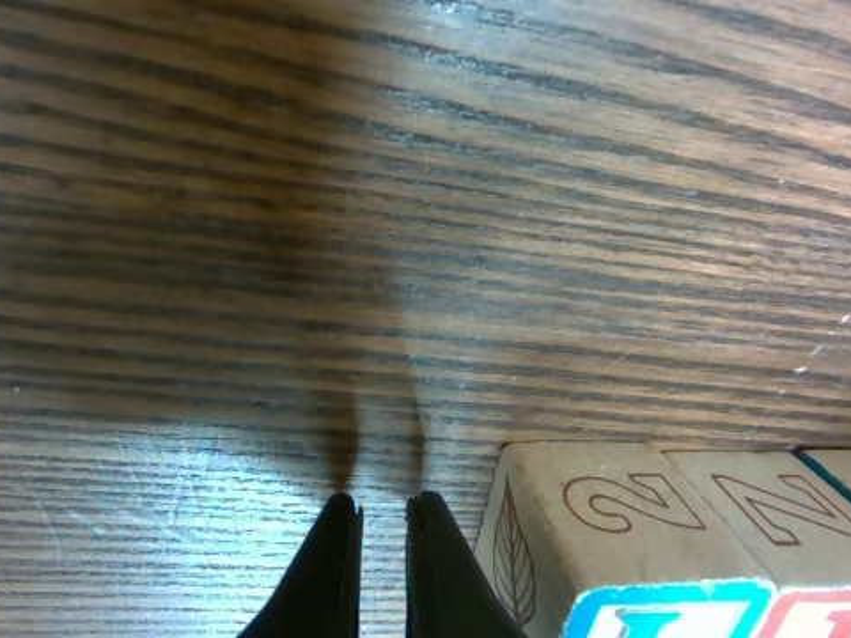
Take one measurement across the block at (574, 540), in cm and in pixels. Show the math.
True size ~ 4.2 cm
Edges: (477, 540), (734, 540)
Size in the image = 734 - 477 = 257 px
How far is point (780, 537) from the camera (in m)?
0.088
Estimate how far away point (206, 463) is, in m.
0.093
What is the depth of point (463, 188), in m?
0.079
